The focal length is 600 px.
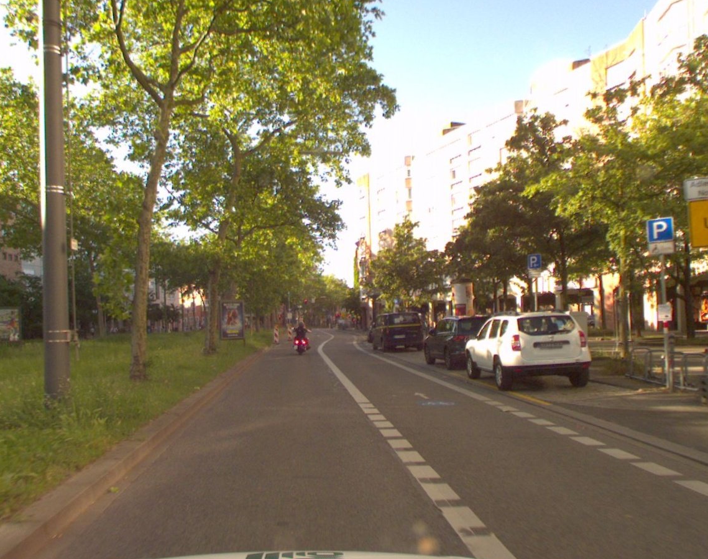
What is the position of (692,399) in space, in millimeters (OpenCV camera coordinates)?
(5372, 1945, 10313)

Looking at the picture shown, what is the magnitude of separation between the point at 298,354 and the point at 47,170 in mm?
20453

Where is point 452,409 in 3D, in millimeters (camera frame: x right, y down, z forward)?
(1587, 2164, 10185)

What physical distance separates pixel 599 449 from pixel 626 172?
8.59 metres

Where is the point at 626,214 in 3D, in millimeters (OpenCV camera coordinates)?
(5885, -1356, 14209)

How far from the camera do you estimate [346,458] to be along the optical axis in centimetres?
655

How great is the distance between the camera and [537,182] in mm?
16360

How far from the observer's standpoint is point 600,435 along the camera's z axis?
8.00 meters

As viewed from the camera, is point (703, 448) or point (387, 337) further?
point (387, 337)

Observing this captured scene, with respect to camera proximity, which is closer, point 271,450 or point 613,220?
point 271,450

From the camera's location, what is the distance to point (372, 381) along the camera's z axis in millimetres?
15108

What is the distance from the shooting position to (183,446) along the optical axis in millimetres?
7114

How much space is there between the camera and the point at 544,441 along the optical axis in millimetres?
7576

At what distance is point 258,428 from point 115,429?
6.82 feet

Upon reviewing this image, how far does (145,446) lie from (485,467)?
3.82 meters

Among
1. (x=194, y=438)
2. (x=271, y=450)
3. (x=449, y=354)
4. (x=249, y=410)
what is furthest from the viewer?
(x=449, y=354)

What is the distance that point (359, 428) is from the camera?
27.4 ft

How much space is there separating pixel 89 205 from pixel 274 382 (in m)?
27.2

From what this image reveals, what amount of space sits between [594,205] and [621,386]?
5564 mm

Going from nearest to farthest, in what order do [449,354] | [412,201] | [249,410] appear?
[249,410]
[449,354]
[412,201]

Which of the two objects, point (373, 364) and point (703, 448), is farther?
point (373, 364)

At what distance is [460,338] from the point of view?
59.7 ft

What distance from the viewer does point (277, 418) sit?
30.4 ft
